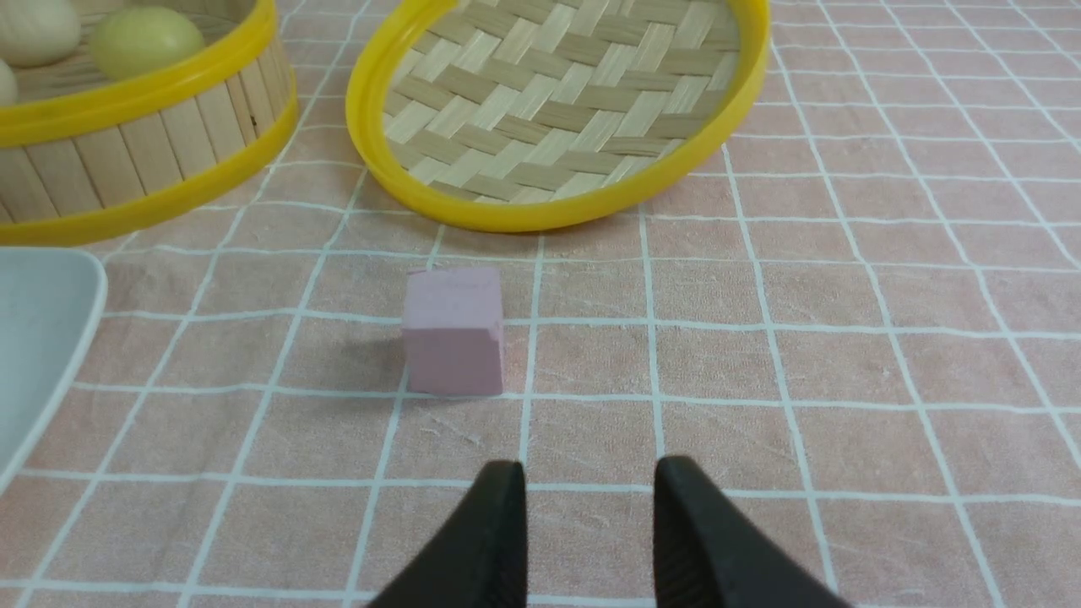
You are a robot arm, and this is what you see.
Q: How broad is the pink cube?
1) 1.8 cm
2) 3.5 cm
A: 2)
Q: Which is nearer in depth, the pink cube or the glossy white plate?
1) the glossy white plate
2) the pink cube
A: 2)
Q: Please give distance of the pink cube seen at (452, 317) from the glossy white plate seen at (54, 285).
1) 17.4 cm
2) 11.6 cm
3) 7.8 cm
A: 1)
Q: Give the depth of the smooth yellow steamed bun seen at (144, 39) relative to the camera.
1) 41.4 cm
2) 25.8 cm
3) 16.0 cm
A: 1)
